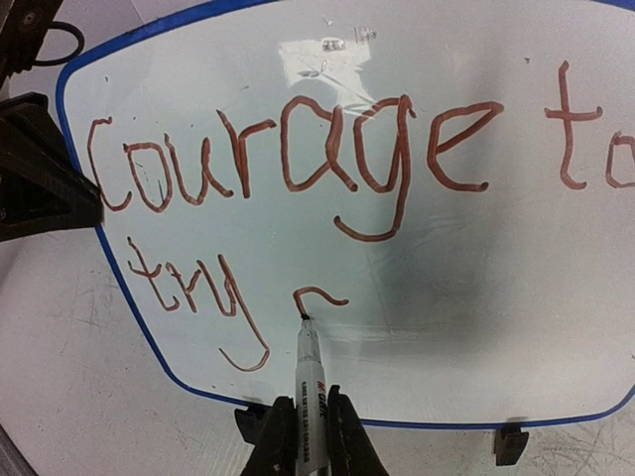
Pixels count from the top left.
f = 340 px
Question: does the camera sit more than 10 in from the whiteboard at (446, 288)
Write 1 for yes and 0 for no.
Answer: 0

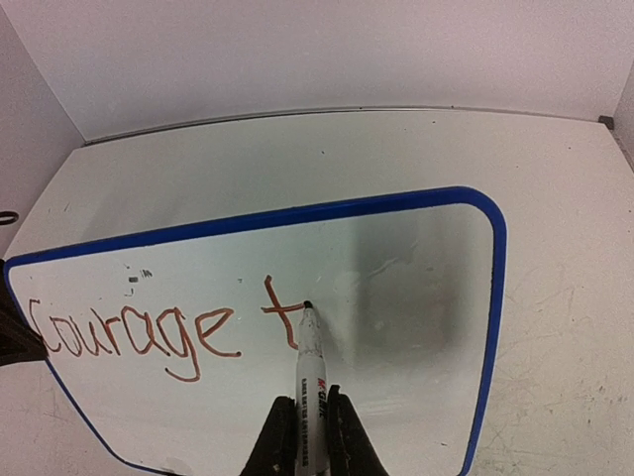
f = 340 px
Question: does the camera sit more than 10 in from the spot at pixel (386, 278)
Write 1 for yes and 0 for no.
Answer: 0

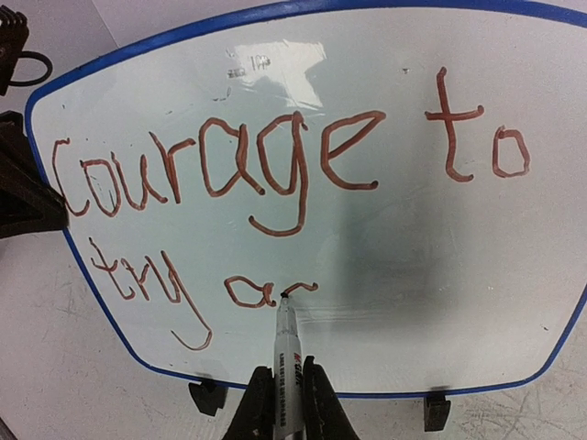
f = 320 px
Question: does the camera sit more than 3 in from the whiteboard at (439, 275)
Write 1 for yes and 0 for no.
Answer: 1

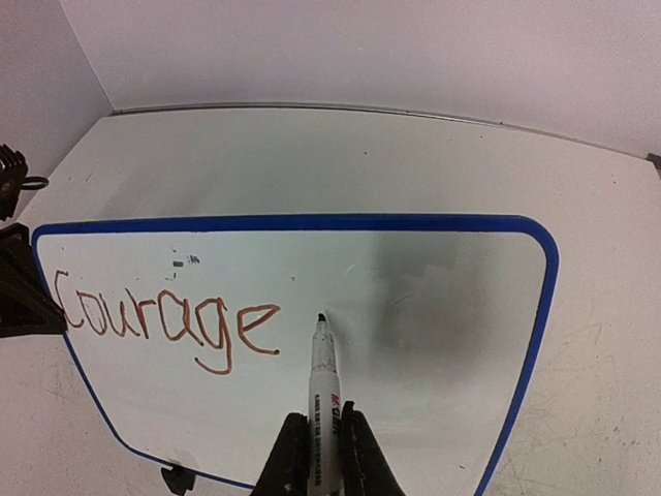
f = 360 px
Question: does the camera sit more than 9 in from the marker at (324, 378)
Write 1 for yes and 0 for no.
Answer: 0

